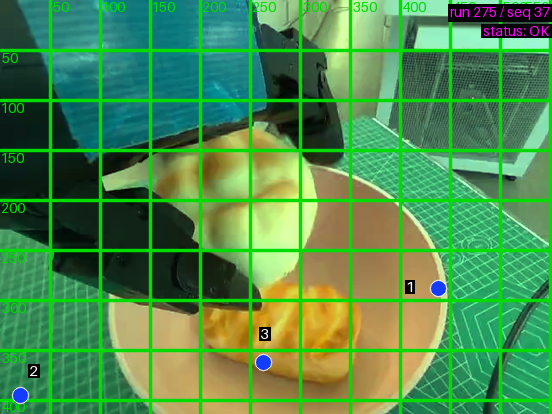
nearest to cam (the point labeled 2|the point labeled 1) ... The point labeled 1.
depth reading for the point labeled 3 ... 20.5 centimeters.
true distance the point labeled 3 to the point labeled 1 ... 11.2 centimeters.
